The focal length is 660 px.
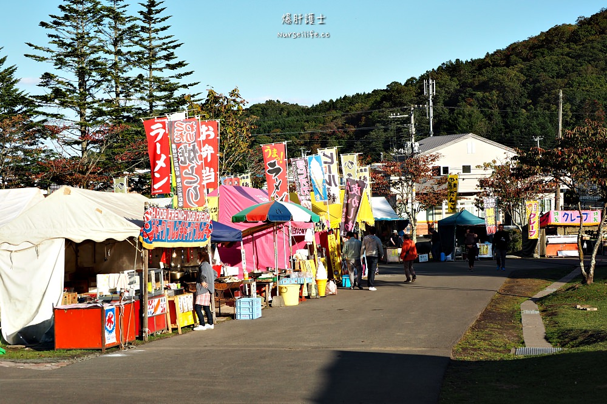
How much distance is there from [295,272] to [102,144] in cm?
2086

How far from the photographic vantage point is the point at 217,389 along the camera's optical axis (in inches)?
326

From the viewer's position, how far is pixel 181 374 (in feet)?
30.5

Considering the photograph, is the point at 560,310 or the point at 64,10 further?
the point at 64,10

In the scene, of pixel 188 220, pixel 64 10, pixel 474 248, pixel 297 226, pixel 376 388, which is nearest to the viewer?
pixel 376 388

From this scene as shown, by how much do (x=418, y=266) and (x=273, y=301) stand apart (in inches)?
646

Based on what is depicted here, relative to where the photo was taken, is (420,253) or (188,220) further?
(420,253)

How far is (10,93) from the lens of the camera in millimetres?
39000

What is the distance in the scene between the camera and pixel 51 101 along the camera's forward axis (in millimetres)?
36031

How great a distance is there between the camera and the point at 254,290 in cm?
1708

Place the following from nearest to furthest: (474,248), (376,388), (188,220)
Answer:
1. (376,388)
2. (188,220)
3. (474,248)

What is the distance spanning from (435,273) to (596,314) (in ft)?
44.5

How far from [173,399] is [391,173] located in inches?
1533

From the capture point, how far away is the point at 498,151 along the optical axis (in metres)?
63.5

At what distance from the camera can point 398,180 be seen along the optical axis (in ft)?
156

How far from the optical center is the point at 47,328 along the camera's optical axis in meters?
13.6

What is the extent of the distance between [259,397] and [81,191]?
9448 millimetres

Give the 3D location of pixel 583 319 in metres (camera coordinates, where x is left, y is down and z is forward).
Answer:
(-5.84, 2.46, 13.69)

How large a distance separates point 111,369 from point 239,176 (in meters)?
16.0

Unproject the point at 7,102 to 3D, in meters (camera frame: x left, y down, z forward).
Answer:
(16.54, -5.58, 36.69)

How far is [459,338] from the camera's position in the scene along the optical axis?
11883mm

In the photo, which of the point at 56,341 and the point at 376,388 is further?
the point at 56,341

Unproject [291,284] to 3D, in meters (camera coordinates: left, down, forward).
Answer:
(0.34, 2.27, 18.14)
